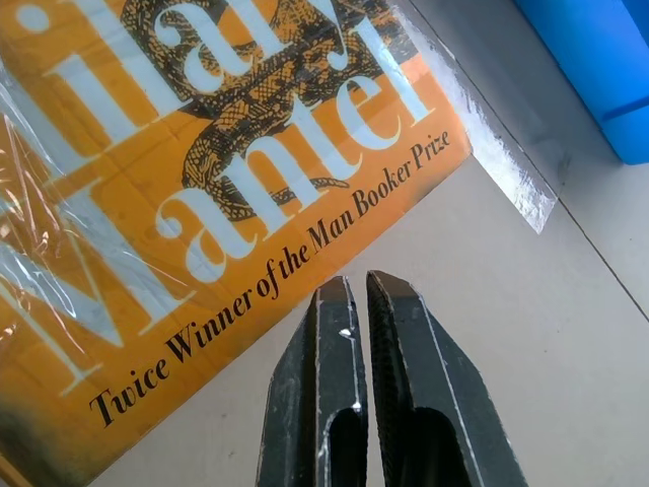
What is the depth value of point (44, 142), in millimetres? 85 mm.
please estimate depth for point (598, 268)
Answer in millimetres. 215 mm.
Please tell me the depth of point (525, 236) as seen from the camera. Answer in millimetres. 191 mm.
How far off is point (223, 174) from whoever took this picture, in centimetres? 9.8 cm.
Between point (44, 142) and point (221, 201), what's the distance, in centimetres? 3.9 cm.
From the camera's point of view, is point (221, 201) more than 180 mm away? No.
